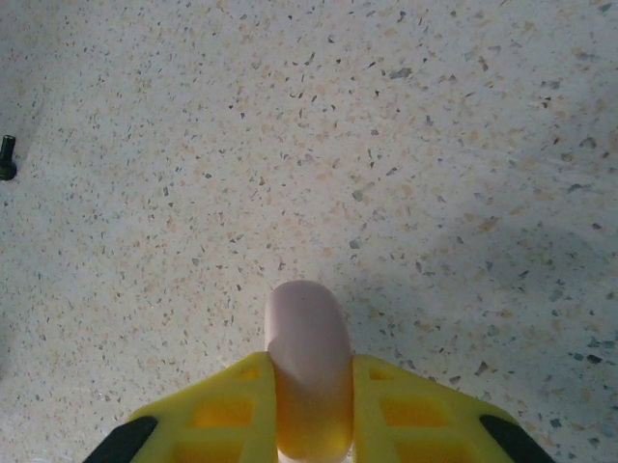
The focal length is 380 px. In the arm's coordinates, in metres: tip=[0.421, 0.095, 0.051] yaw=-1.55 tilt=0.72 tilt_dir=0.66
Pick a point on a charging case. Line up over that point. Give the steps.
Charging case: pixel (307, 318)
Going straight down, the gripper lands at: (316, 375)
Offset right in the image ~ 0.000 m
Offset up in the image ~ 0.015 m
Image right, in the arm's axes = (cos(yaw), sin(yaw)) = (cos(-1.55), sin(-1.55)) = (0.021, -1.000)
Image up, in the arm's axes = (-sin(yaw), cos(yaw)) = (1.000, 0.021)
Move = offset right * image right + offset up * image up = 0.000 * (0.021, -1.000) + 0.015 * (1.000, 0.021) = (0.015, 0.000) m
Target = tip + move = (0.421, 0.095) + (0.015, 0.000) = (0.436, 0.095) m
Length of the move = sqrt(0.015**2 + 0.000**2) = 0.015 m
Lined up before moving (within 0.02 m)? 0.015 < 0.02, so yes
